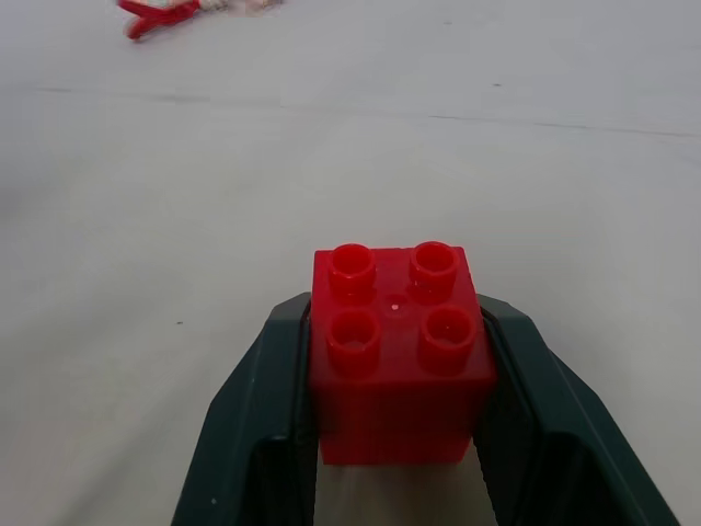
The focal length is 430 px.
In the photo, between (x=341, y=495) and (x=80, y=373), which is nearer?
(x=341, y=495)

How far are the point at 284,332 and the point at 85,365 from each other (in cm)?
7.7

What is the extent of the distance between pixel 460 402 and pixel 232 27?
0.31 metres

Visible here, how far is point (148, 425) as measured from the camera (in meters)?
0.10

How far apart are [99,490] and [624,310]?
0.432 feet

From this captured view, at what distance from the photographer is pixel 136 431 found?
0.333 feet

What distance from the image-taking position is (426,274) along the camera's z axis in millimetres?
74

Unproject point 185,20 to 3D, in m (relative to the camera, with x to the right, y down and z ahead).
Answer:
(-0.119, -0.182, 0.322)

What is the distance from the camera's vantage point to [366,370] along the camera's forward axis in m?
0.07

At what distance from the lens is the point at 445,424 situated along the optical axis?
7.5 centimetres

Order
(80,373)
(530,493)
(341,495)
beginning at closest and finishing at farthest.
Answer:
(530,493)
(341,495)
(80,373)

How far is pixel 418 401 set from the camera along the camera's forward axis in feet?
0.23

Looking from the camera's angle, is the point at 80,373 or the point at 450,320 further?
the point at 80,373

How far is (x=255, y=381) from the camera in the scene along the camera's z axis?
63mm

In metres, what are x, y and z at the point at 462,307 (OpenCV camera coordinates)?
(0.020, 0.008, 0.074)

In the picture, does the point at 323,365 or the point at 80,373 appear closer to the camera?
the point at 323,365

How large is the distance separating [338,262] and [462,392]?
3.0 cm

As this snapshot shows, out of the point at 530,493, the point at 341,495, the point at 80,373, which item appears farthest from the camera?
the point at 80,373

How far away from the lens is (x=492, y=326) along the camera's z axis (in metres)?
0.07

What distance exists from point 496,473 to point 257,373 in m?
0.04

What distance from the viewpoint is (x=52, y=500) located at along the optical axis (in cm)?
9.3

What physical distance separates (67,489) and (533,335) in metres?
0.10

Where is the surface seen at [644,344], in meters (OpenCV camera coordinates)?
(0.072, 0.020, 0.103)
